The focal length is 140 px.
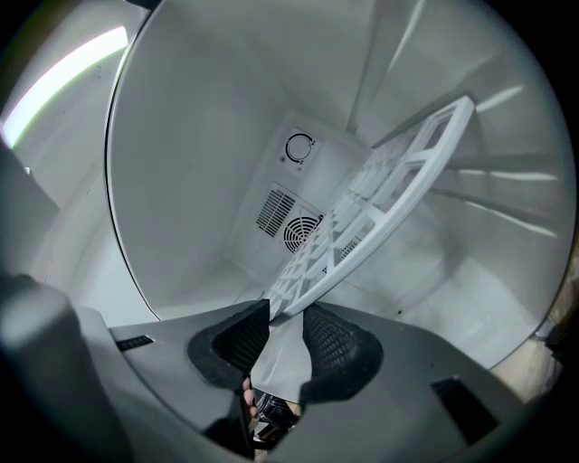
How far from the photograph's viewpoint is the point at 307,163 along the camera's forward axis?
0.203m

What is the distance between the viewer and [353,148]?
167mm

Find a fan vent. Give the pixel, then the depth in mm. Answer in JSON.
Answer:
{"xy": [294, 226], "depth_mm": 247}

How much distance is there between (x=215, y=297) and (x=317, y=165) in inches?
12.24

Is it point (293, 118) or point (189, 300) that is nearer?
point (293, 118)

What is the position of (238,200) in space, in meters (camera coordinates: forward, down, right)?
(0.240, -0.059, -0.091)

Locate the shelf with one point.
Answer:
(384, 203)

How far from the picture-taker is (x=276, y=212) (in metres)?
0.252

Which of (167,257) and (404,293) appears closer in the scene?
(167,257)

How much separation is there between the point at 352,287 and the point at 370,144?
0.848 ft

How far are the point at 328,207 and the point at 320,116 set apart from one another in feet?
0.447

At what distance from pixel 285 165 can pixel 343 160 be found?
0.093m

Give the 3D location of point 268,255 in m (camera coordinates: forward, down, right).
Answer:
(0.294, 0.051, -0.043)

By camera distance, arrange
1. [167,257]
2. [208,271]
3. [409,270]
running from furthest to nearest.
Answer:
[208,271]
[409,270]
[167,257]

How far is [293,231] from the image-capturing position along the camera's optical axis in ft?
0.823

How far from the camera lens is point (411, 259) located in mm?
200

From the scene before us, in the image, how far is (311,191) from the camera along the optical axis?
218 millimetres

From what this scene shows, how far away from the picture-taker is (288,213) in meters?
0.245

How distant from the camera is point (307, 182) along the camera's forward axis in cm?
21.5
